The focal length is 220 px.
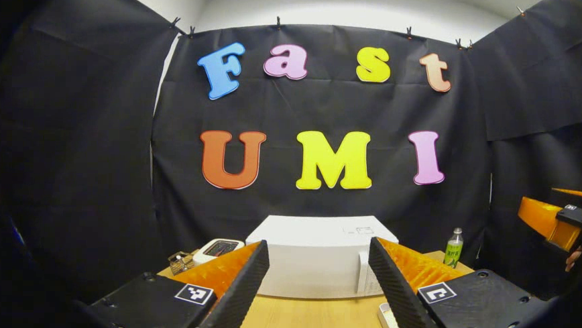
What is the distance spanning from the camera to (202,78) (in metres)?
1.034

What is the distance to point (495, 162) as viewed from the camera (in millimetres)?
784

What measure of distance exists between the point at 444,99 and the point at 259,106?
1000 millimetres

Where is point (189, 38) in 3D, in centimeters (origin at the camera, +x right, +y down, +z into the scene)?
(-69.9, -88.7, 105.1)

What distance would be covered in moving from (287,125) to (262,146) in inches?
6.47

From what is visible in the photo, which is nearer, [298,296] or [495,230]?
[298,296]

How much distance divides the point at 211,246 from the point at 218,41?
4.006 feet

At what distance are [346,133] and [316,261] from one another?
0.684 m

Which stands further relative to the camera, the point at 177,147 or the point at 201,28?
the point at 201,28

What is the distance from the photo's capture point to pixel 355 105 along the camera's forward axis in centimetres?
98.1

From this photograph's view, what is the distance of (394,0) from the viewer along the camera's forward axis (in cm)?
100.2

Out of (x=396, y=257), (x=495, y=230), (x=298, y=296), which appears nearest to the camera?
(x=396, y=257)

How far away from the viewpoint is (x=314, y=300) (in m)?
0.546

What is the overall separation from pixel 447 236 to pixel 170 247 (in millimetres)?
1461

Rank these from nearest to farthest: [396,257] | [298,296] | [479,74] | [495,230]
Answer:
[396,257], [298,296], [495,230], [479,74]

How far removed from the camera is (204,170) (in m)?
0.986

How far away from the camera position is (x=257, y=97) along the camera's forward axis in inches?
40.02

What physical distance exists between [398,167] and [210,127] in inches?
37.23

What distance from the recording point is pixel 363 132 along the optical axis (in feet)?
3.184

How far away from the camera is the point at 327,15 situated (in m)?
1.025

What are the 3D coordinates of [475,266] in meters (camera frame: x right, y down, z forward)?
(1.106, 0.782, 0.820)

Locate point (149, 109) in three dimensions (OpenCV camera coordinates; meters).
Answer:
(-0.739, -0.293, 0.899)
